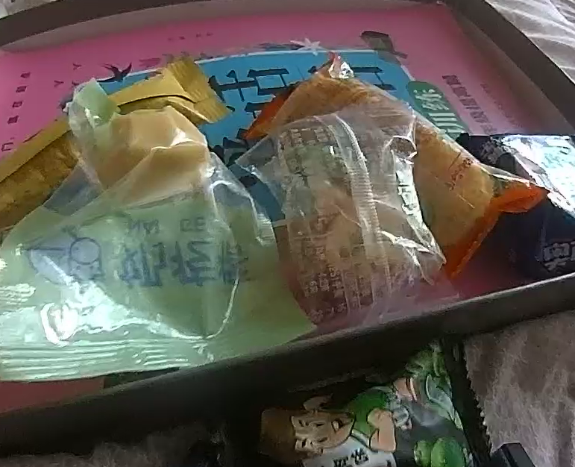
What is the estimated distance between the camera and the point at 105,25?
0.234 meters

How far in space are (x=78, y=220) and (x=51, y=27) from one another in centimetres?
19.1

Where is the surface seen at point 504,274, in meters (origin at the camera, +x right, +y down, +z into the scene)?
(0.073, 0.012, 0.144)

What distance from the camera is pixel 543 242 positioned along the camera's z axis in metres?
0.138

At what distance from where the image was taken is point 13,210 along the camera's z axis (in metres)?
0.138

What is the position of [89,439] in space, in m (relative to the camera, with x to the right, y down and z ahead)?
(-0.051, 0.048, 0.099)

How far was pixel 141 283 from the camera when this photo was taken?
0.106 meters

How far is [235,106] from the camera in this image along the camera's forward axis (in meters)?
0.198

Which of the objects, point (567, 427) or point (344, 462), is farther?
point (567, 427)

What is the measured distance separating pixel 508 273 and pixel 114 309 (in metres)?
0.123

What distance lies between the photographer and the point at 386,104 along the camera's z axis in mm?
150

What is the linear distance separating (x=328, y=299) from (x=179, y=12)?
210 mm

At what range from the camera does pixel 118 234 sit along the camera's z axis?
0.107 m

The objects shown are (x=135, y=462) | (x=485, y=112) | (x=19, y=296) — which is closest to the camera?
(x=19, y=296)

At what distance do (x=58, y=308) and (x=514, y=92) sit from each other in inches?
9.59

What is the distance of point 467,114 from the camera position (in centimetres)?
21.4

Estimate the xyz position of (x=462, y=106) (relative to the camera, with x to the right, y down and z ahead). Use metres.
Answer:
(0.085, -0.068, 0.217)

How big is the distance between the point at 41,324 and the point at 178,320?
1.36 inches

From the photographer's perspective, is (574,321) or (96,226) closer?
(96,226)

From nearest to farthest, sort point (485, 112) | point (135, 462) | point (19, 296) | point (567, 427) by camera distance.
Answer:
point (19, 296) < point (135, 462) < point (567, 427) < point (485, 112)

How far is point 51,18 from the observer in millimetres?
220

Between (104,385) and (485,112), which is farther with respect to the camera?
(485,112)

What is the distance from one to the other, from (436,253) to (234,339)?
0.058m
